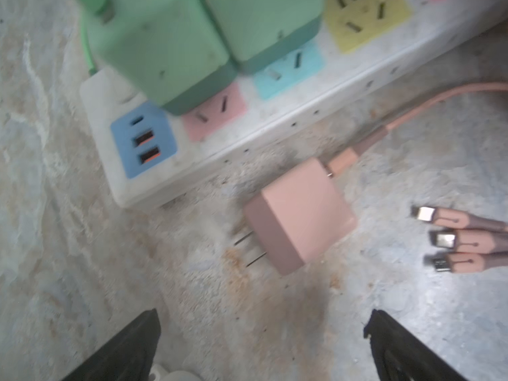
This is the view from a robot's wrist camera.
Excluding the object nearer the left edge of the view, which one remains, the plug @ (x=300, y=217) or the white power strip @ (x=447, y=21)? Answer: The white power strip
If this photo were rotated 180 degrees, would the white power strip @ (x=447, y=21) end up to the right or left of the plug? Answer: Left
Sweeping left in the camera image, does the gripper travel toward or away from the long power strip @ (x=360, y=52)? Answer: Away from
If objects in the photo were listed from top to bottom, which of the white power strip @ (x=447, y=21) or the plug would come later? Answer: The plug
